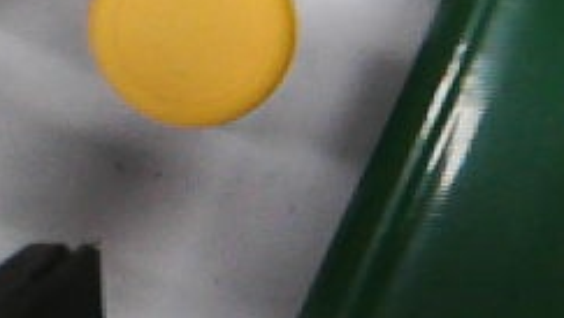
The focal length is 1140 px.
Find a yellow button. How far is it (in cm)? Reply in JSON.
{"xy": [193, 31], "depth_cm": 21.2}
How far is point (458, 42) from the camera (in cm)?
23.4
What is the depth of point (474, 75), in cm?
23.3
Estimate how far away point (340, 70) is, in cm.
29.5
